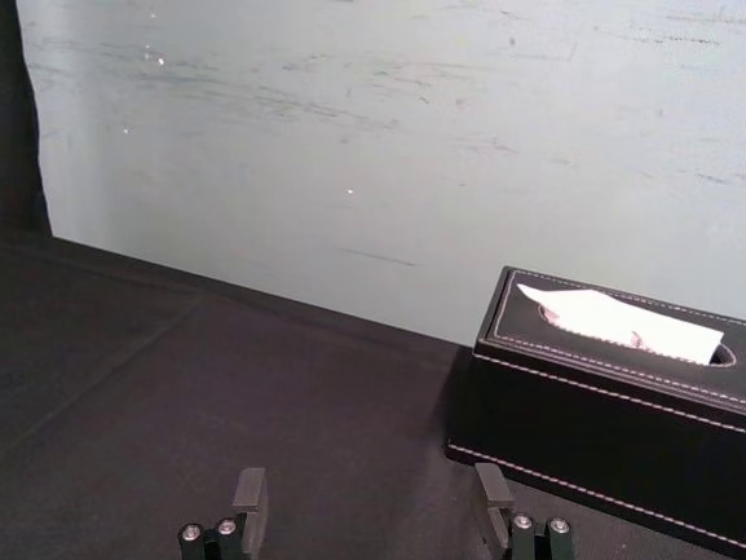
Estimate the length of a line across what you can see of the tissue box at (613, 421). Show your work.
Real size ≈ 14.3 cm
Edges: (585, 504), (655, 301)
Size in the image = sqrt((655 - 585)^2 + (504 - 301)^2) = 215 px
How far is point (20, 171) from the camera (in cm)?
76.8
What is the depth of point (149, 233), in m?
0.909
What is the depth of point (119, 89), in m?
0.799
